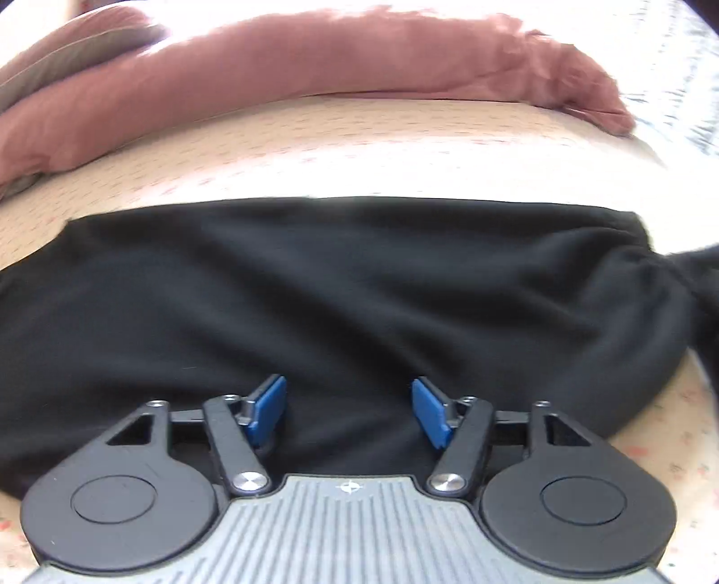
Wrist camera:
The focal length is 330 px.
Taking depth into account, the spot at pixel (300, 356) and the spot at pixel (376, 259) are 7.6 centimeters apart.
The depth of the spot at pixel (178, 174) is 32.8 centimeters.
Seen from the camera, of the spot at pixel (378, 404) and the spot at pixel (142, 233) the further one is the spot at pixel (142, 233).
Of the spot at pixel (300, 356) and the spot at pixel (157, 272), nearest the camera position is the spot at pixel (300, 356).
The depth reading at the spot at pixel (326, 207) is 22.9 centimeters.
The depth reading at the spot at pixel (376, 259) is 20.1 centimeters.
